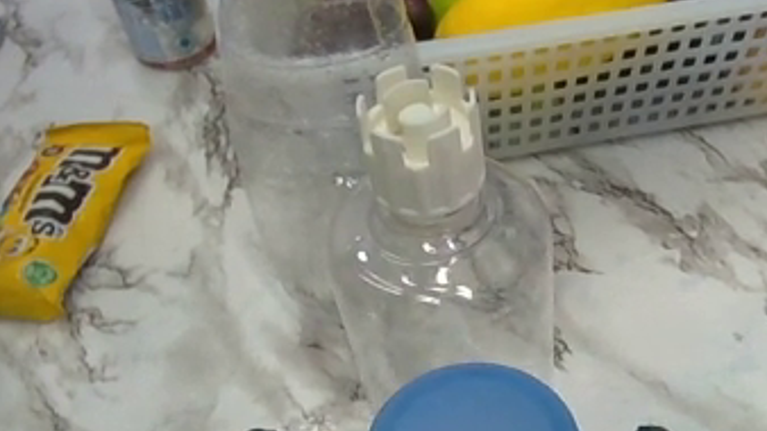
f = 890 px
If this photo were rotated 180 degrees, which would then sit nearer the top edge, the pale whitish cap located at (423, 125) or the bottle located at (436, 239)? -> the bottle
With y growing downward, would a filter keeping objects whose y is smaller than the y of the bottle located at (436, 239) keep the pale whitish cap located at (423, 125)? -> yes
